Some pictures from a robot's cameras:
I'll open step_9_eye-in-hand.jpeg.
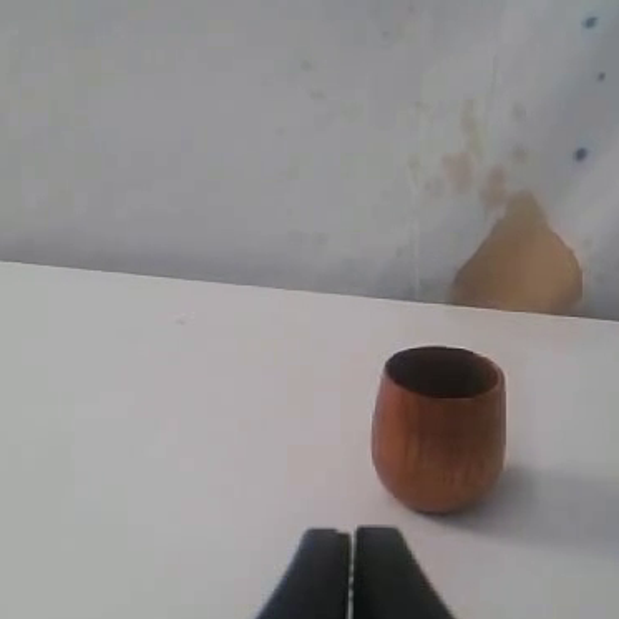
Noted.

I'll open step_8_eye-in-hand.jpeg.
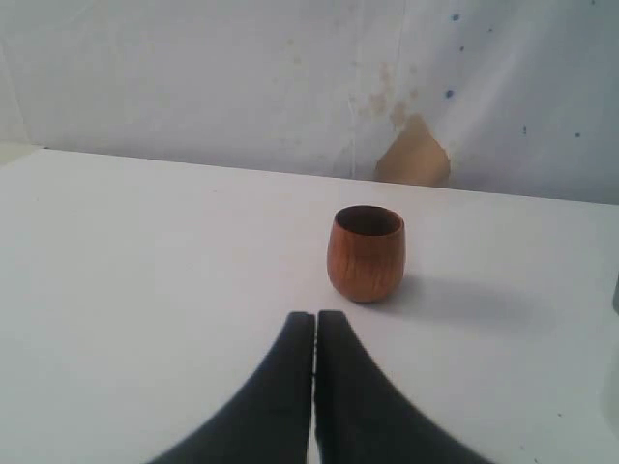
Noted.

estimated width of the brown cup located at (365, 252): 72 millimeters
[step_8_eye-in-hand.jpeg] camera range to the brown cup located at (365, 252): 423 millimeters
